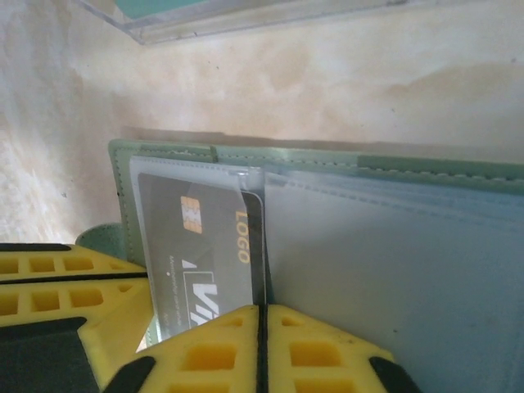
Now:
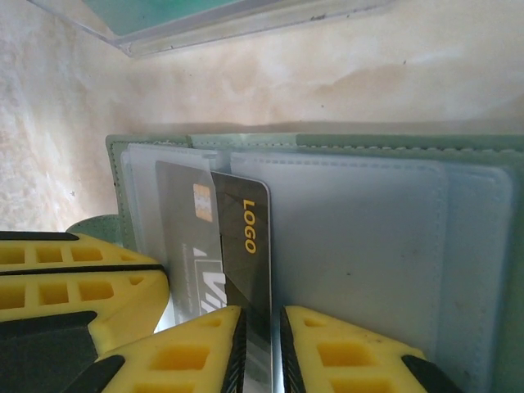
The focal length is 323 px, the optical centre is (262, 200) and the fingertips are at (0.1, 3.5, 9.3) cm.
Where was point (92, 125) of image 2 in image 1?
[89, 121]
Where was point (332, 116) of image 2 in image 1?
[406, 123]
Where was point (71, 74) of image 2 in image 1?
[64, 62]
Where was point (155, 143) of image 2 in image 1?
[170, 153]
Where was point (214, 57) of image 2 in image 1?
[249, 47]
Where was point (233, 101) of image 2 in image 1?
[273, 100]
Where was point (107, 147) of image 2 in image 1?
[110, 153]
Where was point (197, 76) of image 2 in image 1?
[226, 68]
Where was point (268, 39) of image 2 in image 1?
[325, 28]
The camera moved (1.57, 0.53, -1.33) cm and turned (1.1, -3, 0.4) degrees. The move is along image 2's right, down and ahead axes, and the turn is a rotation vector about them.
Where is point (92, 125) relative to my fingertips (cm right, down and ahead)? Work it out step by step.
In image 1: (89, 121)
Lens distortion: small
Without the rotation = (89, 121) rotated by (-1.1, 3, -0.4) degrees = (110, 131)
Disparity in x = 110 - 92 = 18 px
Pixels from centre = 110 - 262 = -152 px
Depth = (focal length * move right - pixels from centre * move ahead) / disparity = (323 * 1.57 - (-152) * (-1.33)) / 18 = (507.11 - 202.16) / 18 = 304.95 / 18 = 16.9 cm
Right of the camera = (x - centre x) * depth / focal length = (92 - 262) * 16.9 / 323 = -8.9 cm
Down from the camera = (y - centre y) * depth / focal length = (125 - 200) * 16.9 / 323 = -3.9 cm
From the fingertips = (right, down, depth) - fingertips = (-8.9, -3.9, 16.9) - (0.1, 3.5, 9.3) = (-9.0, -7.4, 7.6) cm
Would closing now pinch that exact spot? no
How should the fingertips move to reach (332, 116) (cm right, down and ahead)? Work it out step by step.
In image 1: (406, 123)
Lens distortion: small
Without the rotation = (406, 123) rotated by (-1.1, 3, -0.4) degrees = (426, 127)
Disparity in x = 426 - 332 = 94 px
Pixels from centre = 426 - 262 = 164 px
Depth = (focal length * move right - pixels from centre * move ahead) / disparity = (323 * 1.57 - 164 * (-1.33)) / 94 = (507.11 - (-218.12)) / 94 = 725.23 / 94 = 7.7 cm
Right of the camera = (x - centre x) * depth / focal length = (332 - 262) * 7.7 / 323 = 1.7 cm
Down from the camera = (y - centre y) * depth / focal length = (116 - 200) * 7.7 / 323 = -2.0 cm
From the fingertips = (right, down, depth) - fingertips = (1.7, -2.0, 7.7) - (0.1, 3.5, 9.3) = (1.6, -5.5, -1.6) cm
Would closing now pinch that exact spot? no
